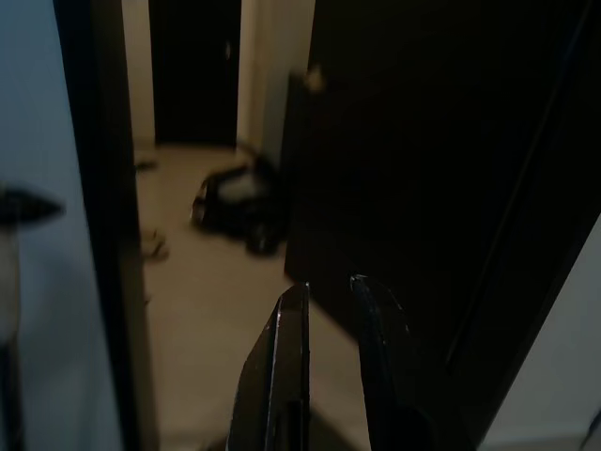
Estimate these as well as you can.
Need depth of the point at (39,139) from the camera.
It's 435mm away.
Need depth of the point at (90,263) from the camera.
It's 504mm away.
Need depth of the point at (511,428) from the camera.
It's 869mm away.
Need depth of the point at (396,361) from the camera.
It's 73mm away.
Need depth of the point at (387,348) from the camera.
It's 76mm away.
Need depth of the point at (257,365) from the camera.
It's 78mm away.
